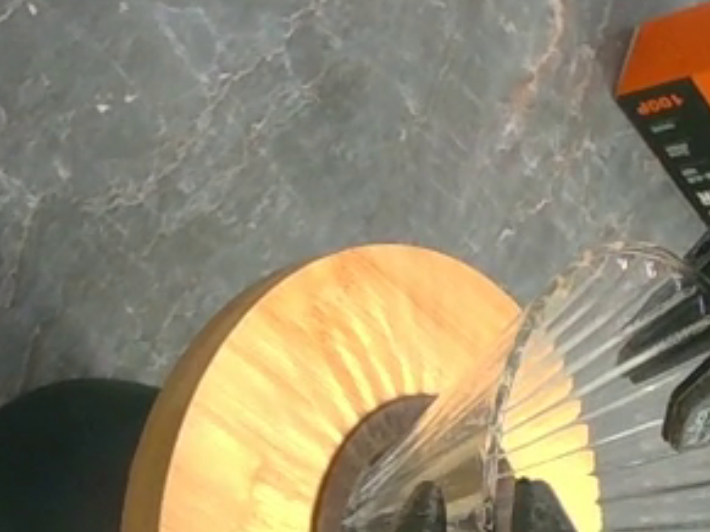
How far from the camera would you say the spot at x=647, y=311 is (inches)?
7.5
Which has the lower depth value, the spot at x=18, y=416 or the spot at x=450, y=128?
spot at x=18, y=416
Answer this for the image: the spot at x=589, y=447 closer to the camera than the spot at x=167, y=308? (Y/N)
Y
